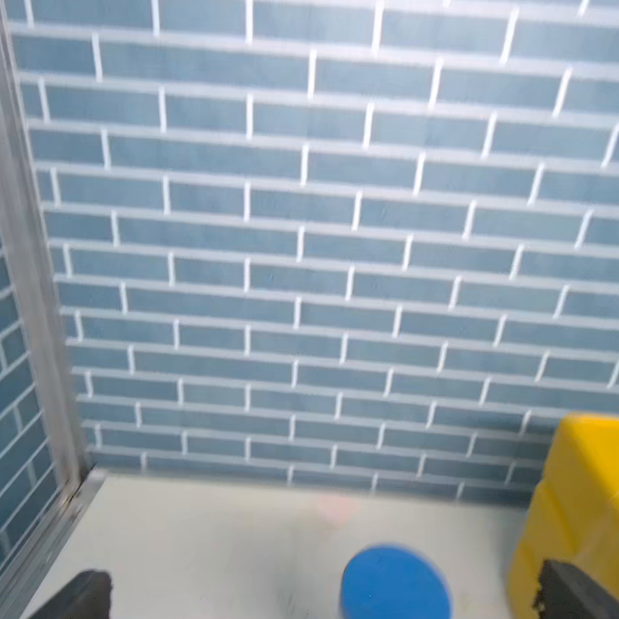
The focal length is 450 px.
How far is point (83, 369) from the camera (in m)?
0.585
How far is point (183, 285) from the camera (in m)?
0.536
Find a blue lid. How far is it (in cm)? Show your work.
Position in the image: (394, 597)
Edges: (340, 605), (450, 605)
Span in the image = 450 − 340 = 110 px
Real span ≈ 6.8 cm
Distance from the camera = focal length × real span / span in the image = 450 × 6.8 / 110 = 27.8 cm
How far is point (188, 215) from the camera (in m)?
0.502
